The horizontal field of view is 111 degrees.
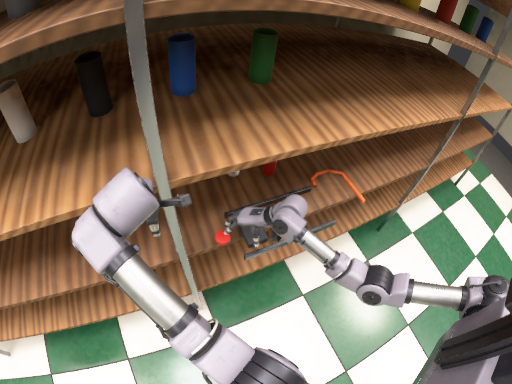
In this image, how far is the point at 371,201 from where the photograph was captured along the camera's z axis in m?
1.73

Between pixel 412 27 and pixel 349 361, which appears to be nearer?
pixel 412 27

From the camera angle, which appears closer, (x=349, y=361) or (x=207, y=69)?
(x=207, y=69)

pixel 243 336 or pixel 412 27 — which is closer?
pixel 412 27

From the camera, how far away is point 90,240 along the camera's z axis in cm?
28.3

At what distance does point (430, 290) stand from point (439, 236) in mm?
2003

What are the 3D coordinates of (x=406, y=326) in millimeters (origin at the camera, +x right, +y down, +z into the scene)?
(1090, 974, 1531)

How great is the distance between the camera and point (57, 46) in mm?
1399

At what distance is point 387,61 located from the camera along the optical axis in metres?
1.39

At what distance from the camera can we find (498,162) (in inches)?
123.58

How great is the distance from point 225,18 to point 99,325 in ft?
8.19

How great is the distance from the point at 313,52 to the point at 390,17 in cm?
84.1

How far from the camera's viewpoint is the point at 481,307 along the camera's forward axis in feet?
1.36

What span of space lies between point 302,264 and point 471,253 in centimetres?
181.4

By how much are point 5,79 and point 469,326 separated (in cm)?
222.9

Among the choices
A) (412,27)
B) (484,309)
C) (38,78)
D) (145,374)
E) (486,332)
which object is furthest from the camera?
(145,374)

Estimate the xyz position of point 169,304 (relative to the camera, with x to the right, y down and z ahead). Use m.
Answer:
(-0.109, 0.141, 0.300)

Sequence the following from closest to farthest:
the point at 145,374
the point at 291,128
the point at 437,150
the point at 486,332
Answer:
1. the point at 486,332
2. the point at 291,128
3. the point at 145,374
4. the point at 437,150

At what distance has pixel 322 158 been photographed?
1311 millimetres

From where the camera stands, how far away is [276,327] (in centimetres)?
149.9

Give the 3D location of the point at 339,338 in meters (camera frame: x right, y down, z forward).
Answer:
(0.539, 0.946, 1.472)

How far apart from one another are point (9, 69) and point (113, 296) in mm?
1925

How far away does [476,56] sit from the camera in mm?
3808
